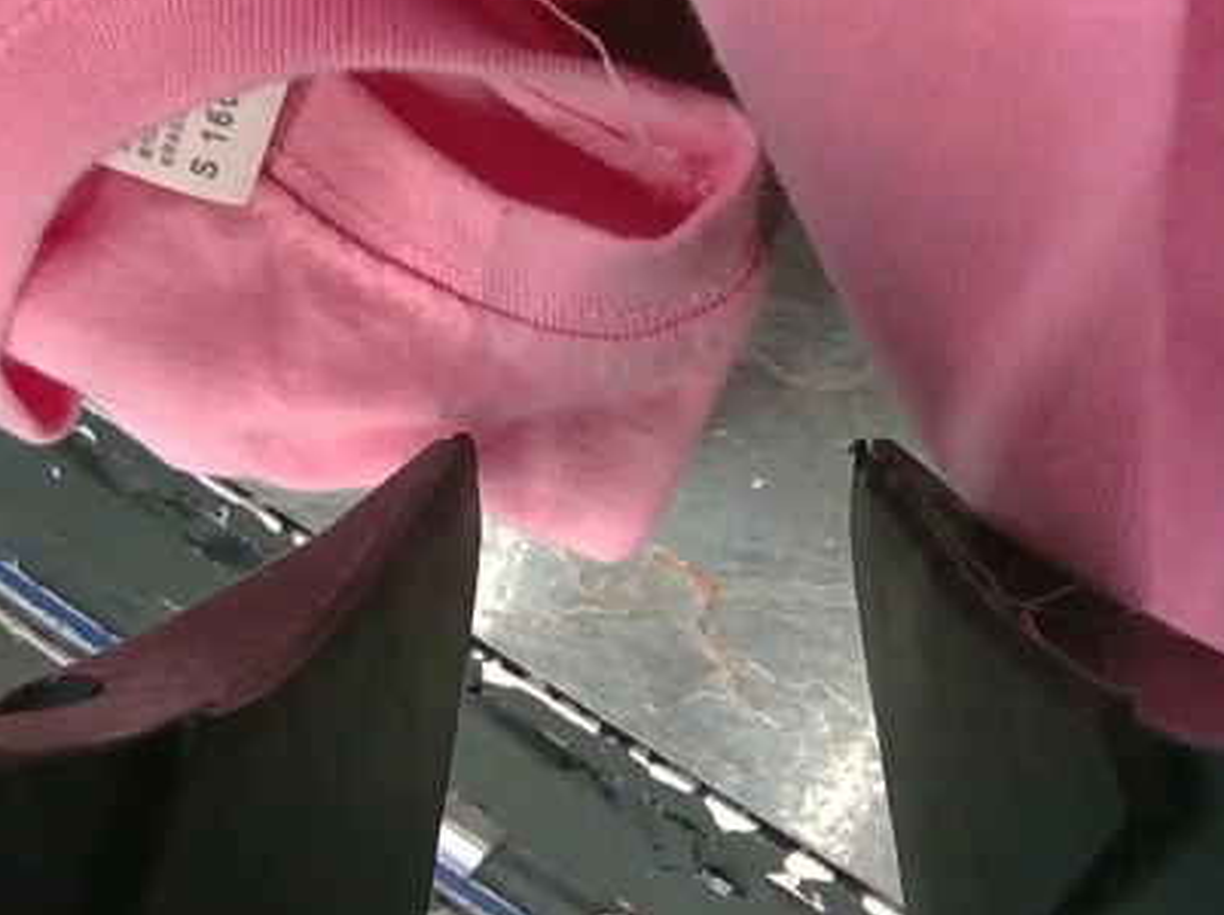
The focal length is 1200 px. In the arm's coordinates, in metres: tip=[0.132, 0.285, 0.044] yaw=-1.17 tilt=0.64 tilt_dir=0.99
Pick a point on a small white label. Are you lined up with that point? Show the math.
Small white label: at (206, 157)
Spot straight below the gripper: (684, 456)
Offset right in the picture ≈ -0.047 m
Offset up in the picture ≈ 0.041 m
Picture right, in the arm's axes = (cos(yaw), sin(yaw)) = (cos(-1.17), sin(-1.17)) = (0.390, -0.921)
Picture up, in the arm's axes = (-sin(yaw), cos(yaw)) = (0.921, 0.390)
Move = offset right * picture right + offset up * picture up = -0.047 * (0.390, -0.921) + 0.041 * (0.921, 0.390) = (0.019, 0.059) m
Target = tip + move = (0.132, 0.285) + (0.019, 0.059) = (0.151, 0.344) m
Distance to move = sqrt(0.019^2 + 0.059^2) = 0.062 m
Lined up (within 0.02 m)? 0.062 >= 0.02, so no
